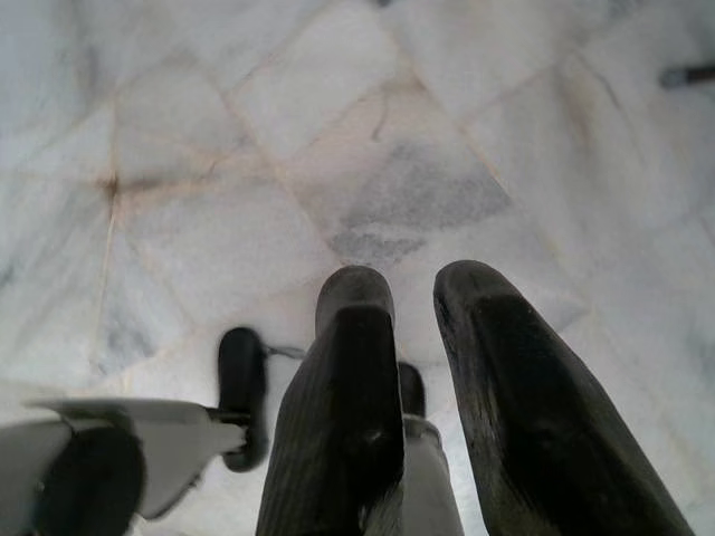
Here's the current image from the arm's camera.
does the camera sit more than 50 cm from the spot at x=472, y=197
yes
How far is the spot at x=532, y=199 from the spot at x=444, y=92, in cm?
around 20.7 cm
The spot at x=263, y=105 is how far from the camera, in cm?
around 68.6 cm
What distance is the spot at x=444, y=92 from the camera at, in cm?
around 67.5 cm
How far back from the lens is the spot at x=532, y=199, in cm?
around 65.5 cm
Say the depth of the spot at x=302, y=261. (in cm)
around 66.4 cm
